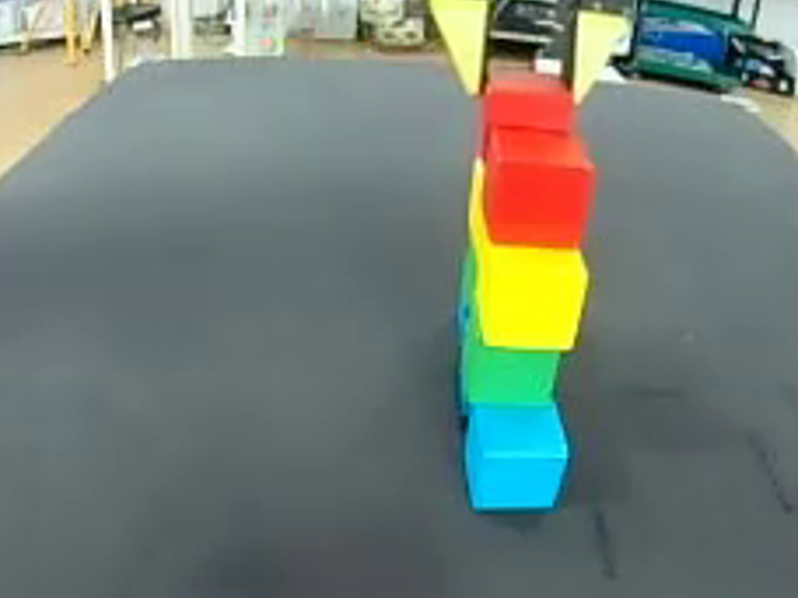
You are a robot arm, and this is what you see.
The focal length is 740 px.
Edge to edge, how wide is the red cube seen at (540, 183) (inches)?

1.3 in.

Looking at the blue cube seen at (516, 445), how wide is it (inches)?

1.4 in.

